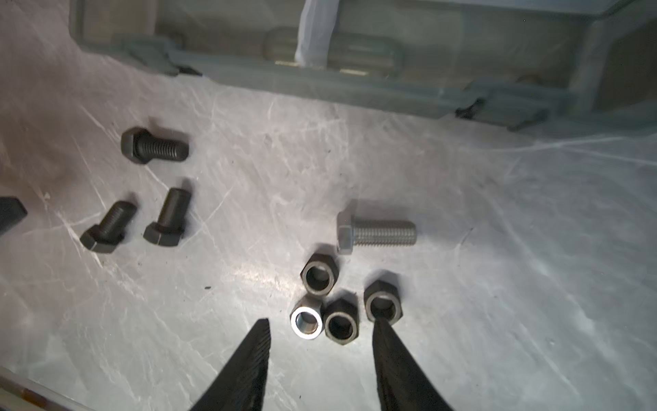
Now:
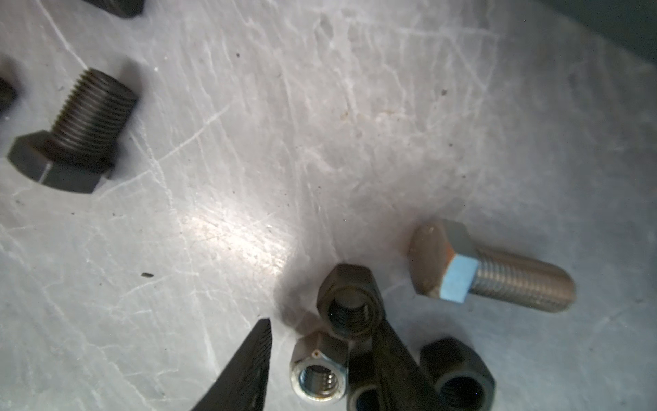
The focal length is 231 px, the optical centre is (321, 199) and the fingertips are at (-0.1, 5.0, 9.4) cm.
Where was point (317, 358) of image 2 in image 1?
[301, 308]
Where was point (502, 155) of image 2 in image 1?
[367, 172]
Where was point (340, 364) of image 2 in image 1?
[316, 308]
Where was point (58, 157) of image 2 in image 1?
[162, 231]
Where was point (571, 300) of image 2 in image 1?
[414, 235]
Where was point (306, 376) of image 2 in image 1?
[300, 323]
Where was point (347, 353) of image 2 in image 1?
[323, 304]
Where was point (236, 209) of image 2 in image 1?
[246, 237]
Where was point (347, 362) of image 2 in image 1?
[322, 307]
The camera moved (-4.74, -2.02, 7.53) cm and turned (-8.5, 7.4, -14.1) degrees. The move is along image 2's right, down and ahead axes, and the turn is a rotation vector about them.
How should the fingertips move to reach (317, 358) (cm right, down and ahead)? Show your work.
In image 1: (301, 308)
Lens distortion: small
With the camera's turn undone = (301, 308) rotated by (8.5, -7.4, 14.1) degrees = (251, 260)
Disparity in y = 260 - 358 = -98 px
Pixels from centre = 260 - 199 = 61 px
Depth = (focal length * move down - pixels from centre * move ahead) / disparity = (231 * (-2.02) - 61 * 7.53) / (-98) = (-466.62 - 459.33) / (-98) = -925.95 / (-98) = 9.4 cm
Right of the camera ≈ -0.2 cm
Down from the camera ≈ 6.1 cm
From the fingertips = (right, down, depth) - fingertips = (-0.2, 6.1, 9.4) - (-0.1, 5.0, 9.4) = (-0.1, 1.1, 0.0) cm
Is that point where the fingertips would close? yes
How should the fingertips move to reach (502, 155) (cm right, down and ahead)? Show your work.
In image 1: (367, 172)
Lens distortion: small
With the camera's turn undone = (367, 172) rotated by (8.5, -7.4, 14.1) degrees = (347, 146)
Disparity in x = 347 - 502 = -155 px
Pixels from centre = 347 - 321 = 26 px
Depth = (focal length * move right - pixels from centre * move ahead) / disparity = (231 * (-4.74) - 26 * 7.53) / (-155) = (-1094.94 - 195.78) / (-155) = -1290.72 / (-155) = 8.3 cm
Right of the camera = (x - centre x) * depth / focal length = (502 - 321) * 8.3 / 231 = 6.5 cm
Down from the camera = (y - centre y) * depth / focal length = (155 - 199) * 8.3 / 231 = -1.6 cm
From the fingertips = (right, down, depth) - fingertips = (6.5, -1.6, 8.3) - (-0.1, 5.0, 9.4) = (6.6, -6.6, -1.1) cm
Is that point where the fingertips would close? no
